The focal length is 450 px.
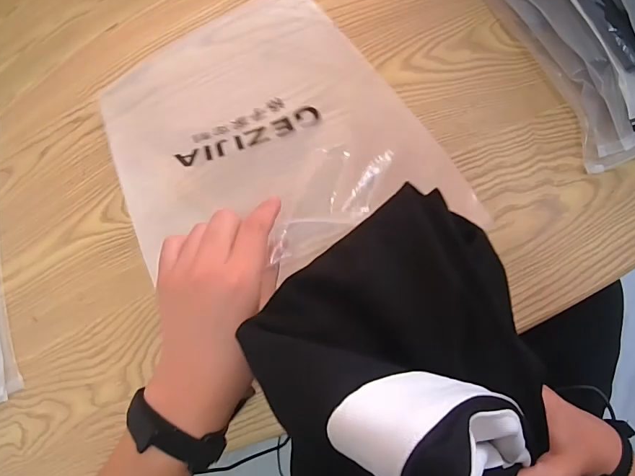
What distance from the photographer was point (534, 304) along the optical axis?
35.7cm

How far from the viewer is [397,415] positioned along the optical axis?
15.3 centimetres

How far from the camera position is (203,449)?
10.09 inches

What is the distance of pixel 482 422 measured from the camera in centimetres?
16.1

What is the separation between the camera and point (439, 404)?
157 mm

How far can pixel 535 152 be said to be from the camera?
388mm

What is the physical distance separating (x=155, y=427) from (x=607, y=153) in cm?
43.8

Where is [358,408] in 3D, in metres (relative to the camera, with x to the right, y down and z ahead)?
(0.016, 0.065, 0.161)

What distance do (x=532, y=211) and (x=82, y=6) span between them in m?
0.727

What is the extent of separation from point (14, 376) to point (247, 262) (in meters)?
0.382

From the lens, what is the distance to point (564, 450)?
0.225 meters

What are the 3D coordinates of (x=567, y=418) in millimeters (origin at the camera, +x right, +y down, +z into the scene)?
(162, 114, 236)

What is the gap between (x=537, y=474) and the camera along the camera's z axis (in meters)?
0.216

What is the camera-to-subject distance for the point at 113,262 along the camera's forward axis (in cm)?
43.5

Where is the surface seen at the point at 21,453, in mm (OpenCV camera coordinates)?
(-350, 252, 393)
